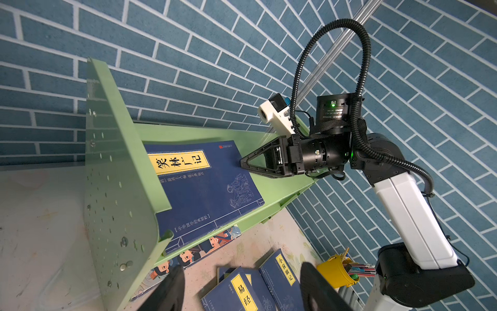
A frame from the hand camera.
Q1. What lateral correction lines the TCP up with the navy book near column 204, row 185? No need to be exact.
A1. left: 0.05 m

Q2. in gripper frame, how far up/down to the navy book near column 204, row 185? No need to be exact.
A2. down: 0.04 m

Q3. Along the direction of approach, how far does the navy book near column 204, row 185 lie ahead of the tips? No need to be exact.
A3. 0.15 m

